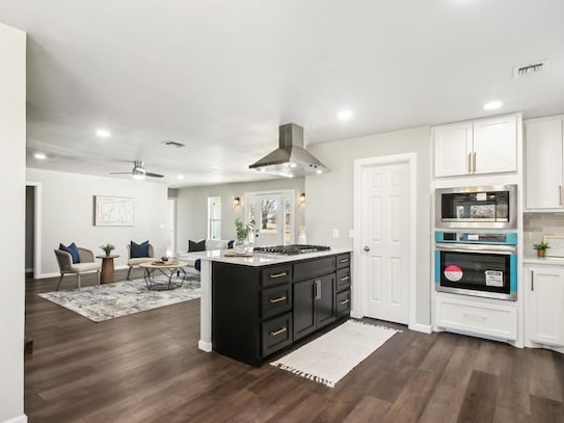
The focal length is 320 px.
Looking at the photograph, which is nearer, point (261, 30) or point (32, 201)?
point (261, 30)

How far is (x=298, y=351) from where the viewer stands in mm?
3161

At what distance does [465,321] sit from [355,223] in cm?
163

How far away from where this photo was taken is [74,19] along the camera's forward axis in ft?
5.96

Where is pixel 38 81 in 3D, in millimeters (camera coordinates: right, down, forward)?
(-2031, -1084, 2627)

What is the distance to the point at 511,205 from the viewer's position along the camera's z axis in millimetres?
3397

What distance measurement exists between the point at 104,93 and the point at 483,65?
3118 mm

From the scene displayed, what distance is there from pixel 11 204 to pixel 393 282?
386 cm

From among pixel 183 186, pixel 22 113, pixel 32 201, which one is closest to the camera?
pixel 22 113

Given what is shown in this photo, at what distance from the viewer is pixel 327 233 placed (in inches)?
182

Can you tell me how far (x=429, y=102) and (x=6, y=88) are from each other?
3.30 meters

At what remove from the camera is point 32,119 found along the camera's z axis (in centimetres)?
357

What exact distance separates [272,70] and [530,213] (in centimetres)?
336

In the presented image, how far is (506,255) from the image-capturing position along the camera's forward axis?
11.2ft

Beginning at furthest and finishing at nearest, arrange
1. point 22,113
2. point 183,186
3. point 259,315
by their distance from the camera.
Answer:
1. point 183,186
2. point 259,315
3. point 22,113

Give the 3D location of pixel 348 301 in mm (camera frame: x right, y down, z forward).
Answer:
(863, 1184, 4278)

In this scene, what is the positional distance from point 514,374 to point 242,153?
4.43 m

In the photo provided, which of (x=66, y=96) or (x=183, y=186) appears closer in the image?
(x=66, y=96)

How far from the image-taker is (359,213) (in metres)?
4.34

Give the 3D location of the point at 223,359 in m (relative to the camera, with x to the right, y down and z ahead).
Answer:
(-0.55, 1.37, 2.99)

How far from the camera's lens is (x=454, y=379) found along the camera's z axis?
8.82 ft

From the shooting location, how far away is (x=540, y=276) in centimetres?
334

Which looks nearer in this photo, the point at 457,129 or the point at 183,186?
the point at 457,129
